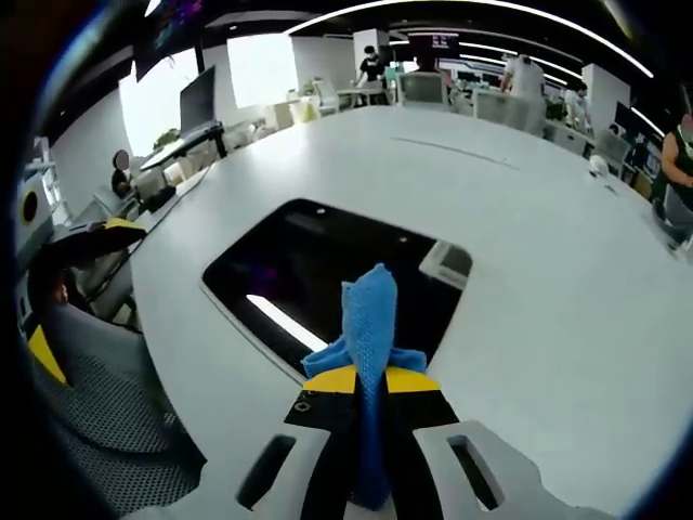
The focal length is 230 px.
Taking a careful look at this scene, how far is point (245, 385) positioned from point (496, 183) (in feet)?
1.319

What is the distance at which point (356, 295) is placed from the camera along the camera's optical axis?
4.99 inches

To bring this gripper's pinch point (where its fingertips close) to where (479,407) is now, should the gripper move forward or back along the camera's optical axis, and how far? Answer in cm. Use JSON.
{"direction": "back", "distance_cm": 2.1}

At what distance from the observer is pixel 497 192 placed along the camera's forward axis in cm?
27.8

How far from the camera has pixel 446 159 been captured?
367 mm

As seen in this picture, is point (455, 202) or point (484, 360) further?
point (455, 202)

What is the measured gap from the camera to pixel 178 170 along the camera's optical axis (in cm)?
265.7

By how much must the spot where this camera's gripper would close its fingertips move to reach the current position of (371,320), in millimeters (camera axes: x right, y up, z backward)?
(-5, 27, 12)

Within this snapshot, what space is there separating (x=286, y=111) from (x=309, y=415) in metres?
4.747

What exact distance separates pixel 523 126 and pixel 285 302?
6.294ft

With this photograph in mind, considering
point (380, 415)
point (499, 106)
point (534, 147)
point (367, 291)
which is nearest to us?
point (380, 415)

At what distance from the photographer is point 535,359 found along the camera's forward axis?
0.392 ft

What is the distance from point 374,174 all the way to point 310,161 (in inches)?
5.90

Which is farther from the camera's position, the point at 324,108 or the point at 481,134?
the point at 324,108

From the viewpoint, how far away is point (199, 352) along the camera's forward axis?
0.147 m

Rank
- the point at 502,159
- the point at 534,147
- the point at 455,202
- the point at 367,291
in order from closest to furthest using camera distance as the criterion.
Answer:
the point at 367,291
the point at 455,202
the point at 502,159
the point at 534,147

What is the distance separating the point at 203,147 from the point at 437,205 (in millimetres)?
1154

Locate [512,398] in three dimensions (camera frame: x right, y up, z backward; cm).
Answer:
(10.0, -8.6, -10.6)

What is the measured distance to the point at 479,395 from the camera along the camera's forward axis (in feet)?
0.370

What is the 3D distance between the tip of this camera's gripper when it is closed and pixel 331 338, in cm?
3.7

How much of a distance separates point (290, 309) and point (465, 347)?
0.130 meters

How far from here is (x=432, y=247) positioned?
20.0 cm

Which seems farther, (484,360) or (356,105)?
(356,105)

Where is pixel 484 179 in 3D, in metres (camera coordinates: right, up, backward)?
(0.200, 0.138, -0.308)

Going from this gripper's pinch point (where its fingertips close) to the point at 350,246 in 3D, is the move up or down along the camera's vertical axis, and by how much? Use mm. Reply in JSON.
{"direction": "up", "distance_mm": 73}

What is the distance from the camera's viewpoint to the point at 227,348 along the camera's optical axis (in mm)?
150

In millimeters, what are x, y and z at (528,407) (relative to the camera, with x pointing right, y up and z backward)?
(112, -93, -97)
